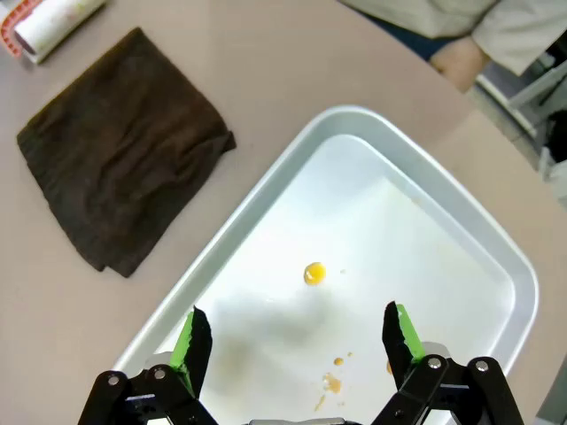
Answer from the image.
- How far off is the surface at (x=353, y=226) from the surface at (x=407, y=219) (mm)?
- 53 millimeters.
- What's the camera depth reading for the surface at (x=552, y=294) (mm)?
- 285 millimeters.
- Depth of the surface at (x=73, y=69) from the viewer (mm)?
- 255 millimeters.
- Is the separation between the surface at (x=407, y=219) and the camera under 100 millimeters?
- No.
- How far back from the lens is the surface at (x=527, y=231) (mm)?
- 293 millimeters.
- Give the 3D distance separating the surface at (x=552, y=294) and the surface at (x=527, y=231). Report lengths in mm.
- 91 millimeters.
